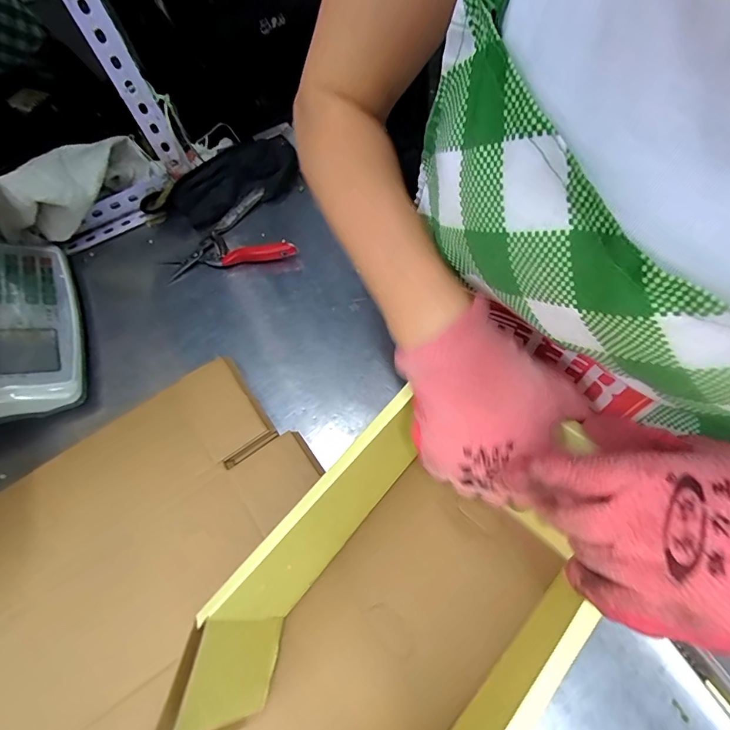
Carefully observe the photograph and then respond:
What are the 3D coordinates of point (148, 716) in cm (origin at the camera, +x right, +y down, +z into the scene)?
(-15.6, 25.5, 30.9)

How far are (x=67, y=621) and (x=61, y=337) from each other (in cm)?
29.2

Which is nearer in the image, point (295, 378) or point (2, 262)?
point (295, 378)

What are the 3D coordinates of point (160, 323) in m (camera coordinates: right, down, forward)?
(-0.245, -0.049, 0.509)

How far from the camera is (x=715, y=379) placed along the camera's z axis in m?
0.15

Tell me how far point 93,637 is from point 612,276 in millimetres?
433

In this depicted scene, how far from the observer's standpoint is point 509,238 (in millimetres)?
171

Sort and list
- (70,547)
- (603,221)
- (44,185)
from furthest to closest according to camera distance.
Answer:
(44,185) > (70,547) > (603,221)

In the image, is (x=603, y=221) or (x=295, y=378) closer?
(x=603, y=221)

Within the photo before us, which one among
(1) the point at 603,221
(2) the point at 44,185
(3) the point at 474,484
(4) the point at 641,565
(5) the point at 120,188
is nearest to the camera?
(1) the point at 603,221

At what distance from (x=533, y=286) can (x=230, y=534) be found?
0.32m

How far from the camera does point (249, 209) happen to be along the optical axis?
1.855 ft

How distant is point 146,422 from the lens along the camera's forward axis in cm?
40.0

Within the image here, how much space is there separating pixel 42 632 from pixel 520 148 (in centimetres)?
47.1

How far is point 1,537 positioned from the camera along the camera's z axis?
380 millimetres

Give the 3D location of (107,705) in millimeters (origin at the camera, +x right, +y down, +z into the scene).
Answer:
(-190, 252, 315)

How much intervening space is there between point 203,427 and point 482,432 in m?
0.28

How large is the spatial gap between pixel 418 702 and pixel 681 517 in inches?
8.87

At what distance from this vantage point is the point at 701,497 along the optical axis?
162 millimetres

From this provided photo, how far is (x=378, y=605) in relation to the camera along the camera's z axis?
0.32 meters

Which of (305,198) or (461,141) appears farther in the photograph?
(305,198)

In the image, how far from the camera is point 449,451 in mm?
230

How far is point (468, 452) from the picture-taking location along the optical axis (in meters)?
0.23
